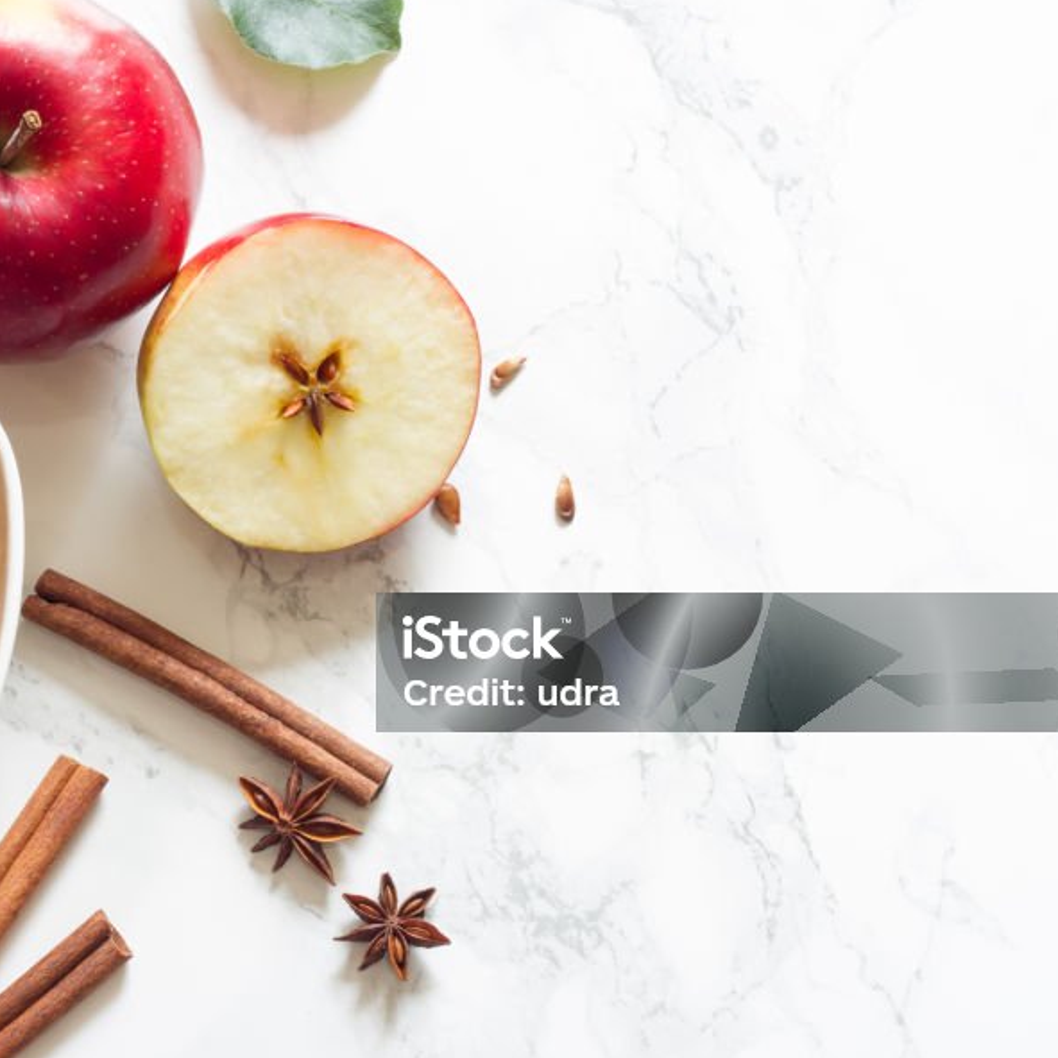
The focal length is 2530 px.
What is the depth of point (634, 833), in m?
0.52
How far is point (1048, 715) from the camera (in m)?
0.53
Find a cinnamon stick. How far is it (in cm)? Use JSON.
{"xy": [199, 693], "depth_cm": 51.3}
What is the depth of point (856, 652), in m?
0.53
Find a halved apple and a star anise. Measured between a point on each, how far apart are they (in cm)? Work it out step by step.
Halved apple: at (308, 383), depth ≈ 49.8 cm
Star anise: at (294, 822), depth ≈ 51.3 cm
Difference across the image ≈ 8.8 cm
Depth difference = 51.3 - 49.8 = 1.5 cm
Total distance = √(difference across the image² + depth difference²) = √(8.8² + 1.5²) = 8.9 cm
